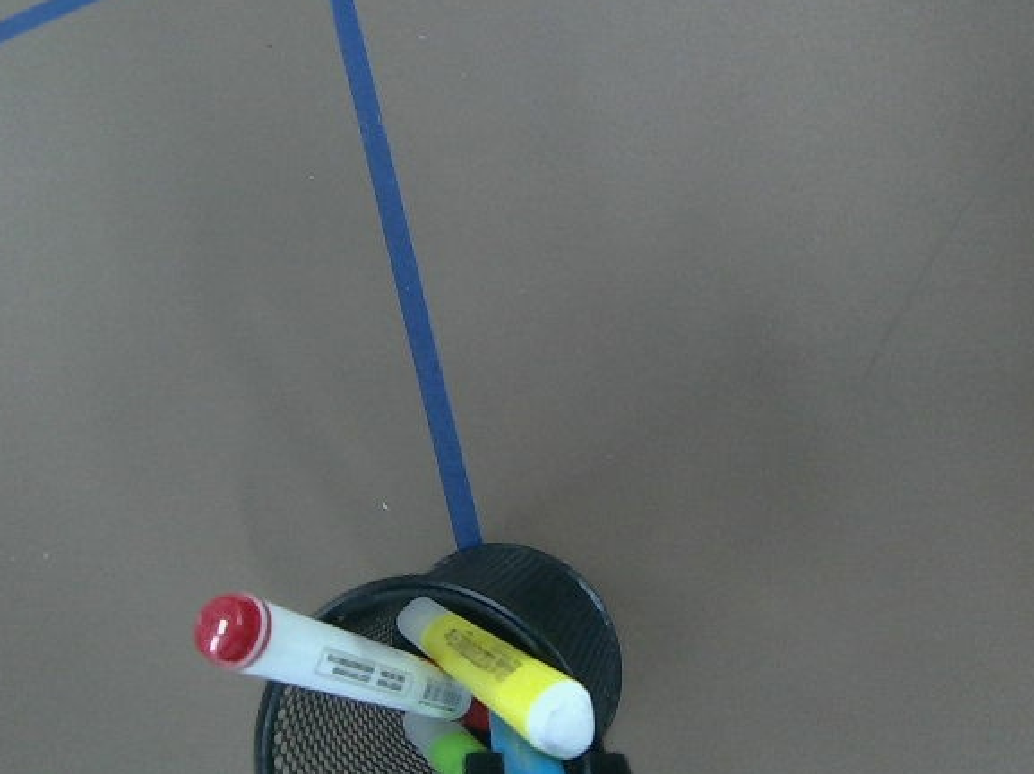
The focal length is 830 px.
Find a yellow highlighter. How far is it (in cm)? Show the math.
Location: (534, 697)
Edge pixels: (479, 698), (519, 649)
Span in the image = √((519 - 479)² + (698 - 649)²) = 63 px
Physical span ≈ 1.4 cm
Depth = focal length × physical span / span in the image = 830 × 1.4 / 63 = 18.4 cm
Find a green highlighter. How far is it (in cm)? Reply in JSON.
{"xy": [443, 742], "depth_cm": 22.9}
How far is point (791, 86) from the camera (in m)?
0.29
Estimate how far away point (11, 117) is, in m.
0.37
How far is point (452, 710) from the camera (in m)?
0.24
